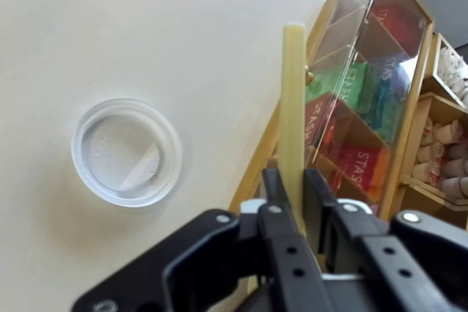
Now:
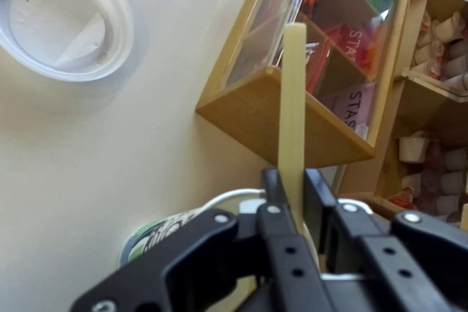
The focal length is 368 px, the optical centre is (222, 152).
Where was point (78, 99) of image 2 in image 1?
[134, 216]
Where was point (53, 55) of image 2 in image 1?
[117, 183]
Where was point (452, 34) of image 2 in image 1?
[451, 139]
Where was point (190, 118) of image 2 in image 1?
hidden
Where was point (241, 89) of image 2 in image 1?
hidden
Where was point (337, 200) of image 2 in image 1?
on the gripper
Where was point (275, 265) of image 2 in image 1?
on the gripper
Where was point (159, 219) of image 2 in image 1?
out of view
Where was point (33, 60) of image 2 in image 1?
[105, 191]
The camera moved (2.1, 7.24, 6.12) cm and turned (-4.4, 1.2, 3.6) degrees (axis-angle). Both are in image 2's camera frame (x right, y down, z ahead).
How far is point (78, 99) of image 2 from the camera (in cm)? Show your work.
In image 1: (134, 216)
Lens distortion: small
Without the rotation = (134, 216) rotated by (4.4, -1.2, -3.6) degrees = (130, 193)
Disparity in y = 193 - 99 = 94 px
Pixels from centre = 193 - 152 = 41 px
Depth = (focal length * move down - pixels from centre * move ahead) / disparity = (368 * 7.24 - 41 * 6.12) / 94 = (2664.32 - 250.92) / 94 = 2413.4 / 94 = 25.7 cm
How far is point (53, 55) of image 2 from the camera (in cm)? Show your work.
In image 1: (117, 183)
Lens distortion: small
Without the rotation = (117, 183) rotated by (4.4, -1.2, -3.6) degrees = (110, 162)
Disparity in y = 162 - 55 = 107 px
Pixels from centre = 162 - 152 = 10 px
Depth = (focal length * move down - pixels from centre * move ahead) / disparity = (368 * 7.24 - 10 * 6.12) / 107 = (2664.32 - 61.2) / 107 = 2603.12 / 107 = 24.3 cm
